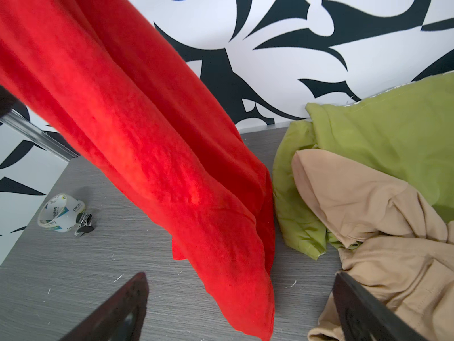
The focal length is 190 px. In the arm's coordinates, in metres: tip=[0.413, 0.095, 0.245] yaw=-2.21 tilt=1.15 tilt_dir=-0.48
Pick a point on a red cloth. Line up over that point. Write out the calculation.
Red cloth: pixel (159, 148)
Spot straight below the gripper: (295, 310)
Error right in the image: about -0.034 m
Error up in the image: about 0.058 m
Image right, in the arm's axes = (cos(yaw), sin(yaw)) = (cos(-2.21), sin(-2.21)) = (-0.597, -0.803)
Image up, in the arm's axes = (-sin(yaw), cos(yaw)) = (0.803, -0.597)
Move = error right * image right + error up * image up = -0.034 * (-0.597, -0.803) + 0.058 * (0.803, -0.597) = (0.067, -0.007) m
Goal = tip + move = (0.413, 0.095) + (0.067, -0.007) = (0.480, 0.088) m
Length of the move = sqrt(0.067^2 + (-0.007)^2) = 0.067 m
Lined up already (within 0.02 m)? 0.067 >= 0.02, so no
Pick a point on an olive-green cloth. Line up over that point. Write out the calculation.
Olive-green cloth: pixel (424, 133)
Spot straight below the gripper: (295, 310)
Error right in the image: about 0.239 m
Error up in the image: about 0.206 m
Image right, in the arm's axes = (cos(yaw), sin(yaw)) = (cos(-2.21), sin(-2.21)) = (-0.597, -0.803)
Image up, in the arm's axes = (-sin(yaw), cos(yaw)) = (0.803, -0.597)
Move = error right * image right + error up * image up = 0.239 * (-0.597, -0.803) + 0.206 * (0.803, -0.597) = (0.023, -0.315) m
Goal = tip + move = (0.413, 0.095) + (0.023, -0.315) = (0.436, -0.220) m
Length of the move = sqrt(0.023^2 + (-0.315)^2) = 0.316 m
Lined up already (within 0.02 m)? 0.316 >= 0.02, so no
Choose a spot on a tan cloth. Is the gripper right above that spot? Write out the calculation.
Tan cloth: pixel (395, 251)
Spot straight below the gripper: (295, 310)
Error right in the image: about 0.125 m
Error up in the image: about 0.044 m
Image right, in the arm's axes = (cos(yaw), sin(yaw)) = (cos(-2.21), sin(-2.21)) = (-0.597, -0.803)
Image up, in the arm's axes = (-sin(yaw), cos(yaw)) = (0.803, -0.597)
Move = error right * image right + error up * image up = 0.125 * (-0.597, -0.803) + 0.044 * (0.803, -0.597) = (-0.039, -0.127) m
Goal = tip + move = (0.413, 0.095) + (-0.039, -0.127) = (0.374, -0.032) m
Length of the move = sqrt((-0.039)^2 + (-0.127)^2) = 0.133 m
Lined up (within 0.02 m)? 0.133 >= 0.02, so no
